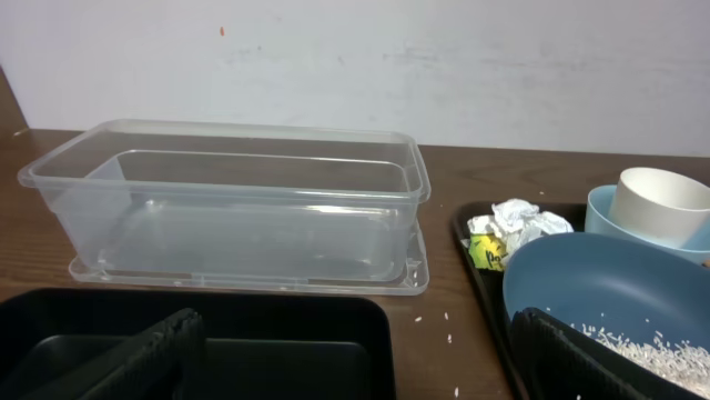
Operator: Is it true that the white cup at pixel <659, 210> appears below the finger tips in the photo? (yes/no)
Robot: no
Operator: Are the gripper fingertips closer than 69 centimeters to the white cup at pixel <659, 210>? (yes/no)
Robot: yes
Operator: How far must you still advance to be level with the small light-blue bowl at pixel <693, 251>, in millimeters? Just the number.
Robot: 193
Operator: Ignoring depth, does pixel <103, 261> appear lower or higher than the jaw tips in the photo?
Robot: higher
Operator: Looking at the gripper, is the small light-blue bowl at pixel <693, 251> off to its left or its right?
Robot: right
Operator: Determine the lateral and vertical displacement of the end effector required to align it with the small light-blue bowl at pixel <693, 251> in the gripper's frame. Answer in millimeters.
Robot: right by 297, then down by 106
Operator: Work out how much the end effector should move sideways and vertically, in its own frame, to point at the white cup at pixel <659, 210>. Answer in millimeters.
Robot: right by 263, then down by 72
